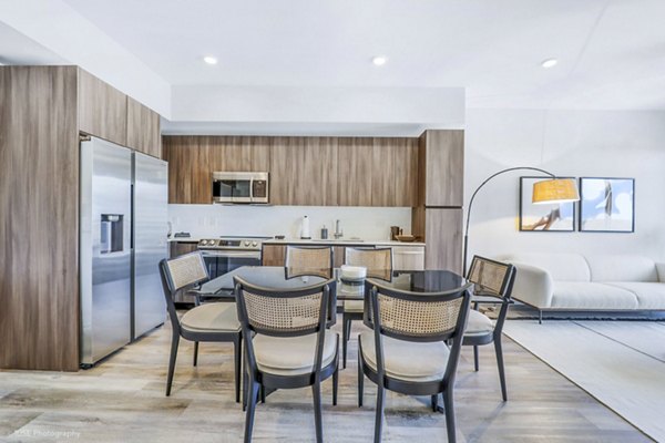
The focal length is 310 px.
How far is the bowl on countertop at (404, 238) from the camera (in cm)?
416.8
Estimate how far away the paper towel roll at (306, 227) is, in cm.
452.7
